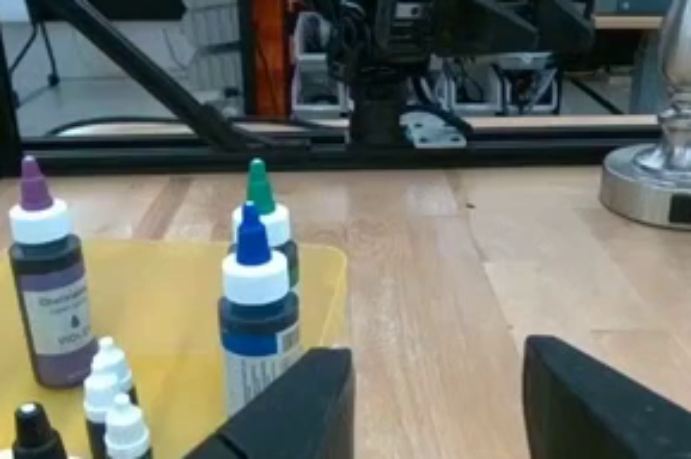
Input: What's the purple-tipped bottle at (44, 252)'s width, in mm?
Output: I'd estimate 31 millimetres.
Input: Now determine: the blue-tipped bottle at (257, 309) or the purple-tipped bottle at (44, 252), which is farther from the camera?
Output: My answer is the purple-tipped bottle.
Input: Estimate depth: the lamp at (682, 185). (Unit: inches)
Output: Its depth is about 23.3 inches.
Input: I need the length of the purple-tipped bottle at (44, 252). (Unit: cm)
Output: I'd say 11.7 centimetres.
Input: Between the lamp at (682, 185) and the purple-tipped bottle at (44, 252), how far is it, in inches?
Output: Around 18.0 inches, point to point.
